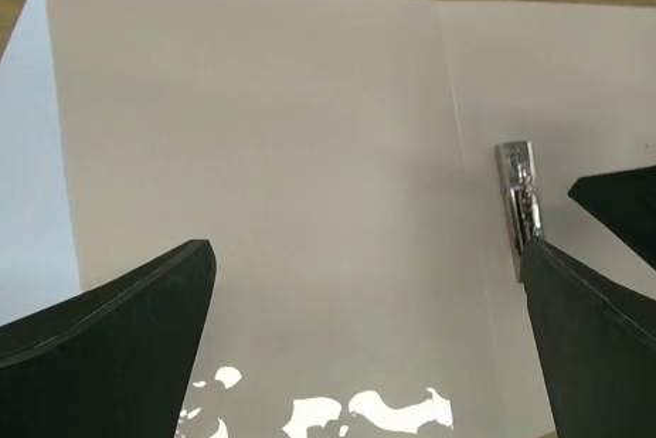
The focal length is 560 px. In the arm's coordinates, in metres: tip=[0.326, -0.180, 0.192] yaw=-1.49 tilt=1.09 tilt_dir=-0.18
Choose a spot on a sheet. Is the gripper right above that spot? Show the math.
Sheet: pixel (315, 133)
Spot straight below the gripper: (236, 263)
Gap right in the picture ~ 0.043 m
Gap up in the picture ~ 0.077 m
Picture right, in the arm's axes = (cos(yaw), sin(yaw)) = (cos(-1.49), sin(-1.49)) = (0.081, -0.997)
Picture up, in the arm's axes = (-sin(yaw), cos(yaw)) = (0.997, 0.081)
Move = gap right * picture right + gap up * picture up = 0.043 * (0.081, -0.997) + 0.077 * (0.997, 0.081) = (0.080, -0.037) m
New position = tip + move = (0.326, -0.180) + (0.080, -0.037) = (0.406, -0.217) m
Distance to move = sqrt(0.080**2 + (-0.037)**2) = 0.088 m
Lined up (within 0.02 m)? 0.088 >= 0.02, so no
